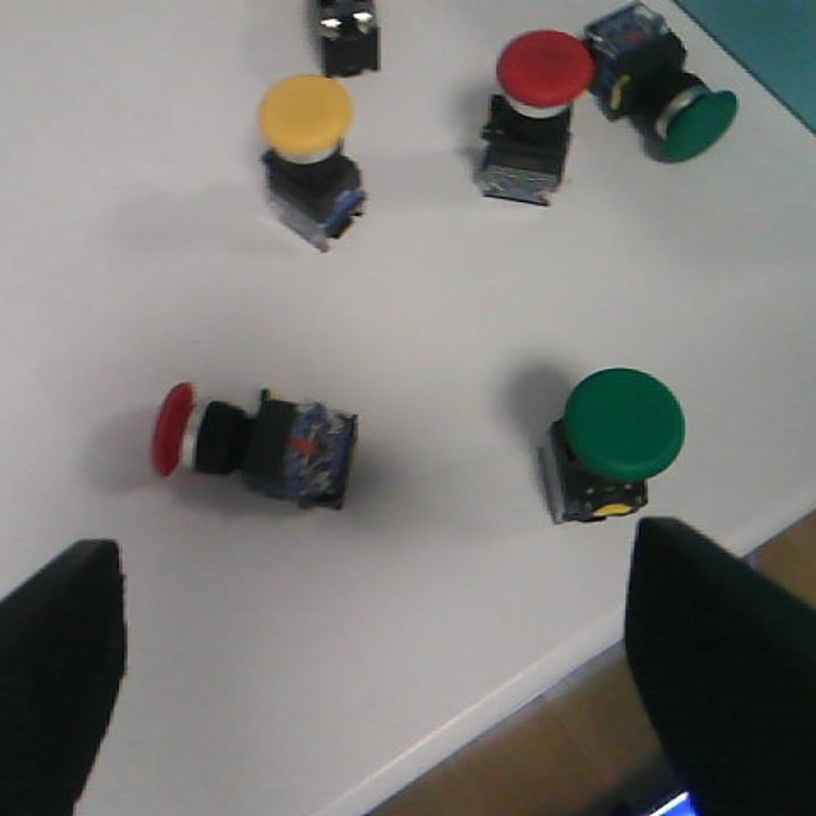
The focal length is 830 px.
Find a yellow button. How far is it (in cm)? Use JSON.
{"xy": [306, 114], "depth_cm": 33.0}
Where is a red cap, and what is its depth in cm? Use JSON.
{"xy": [544, 68], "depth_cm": 33.5}
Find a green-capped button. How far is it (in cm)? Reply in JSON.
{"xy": [623, 417], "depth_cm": 27.0}
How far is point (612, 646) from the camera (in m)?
0.324
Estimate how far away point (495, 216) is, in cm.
39.3
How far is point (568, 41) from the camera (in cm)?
33.9
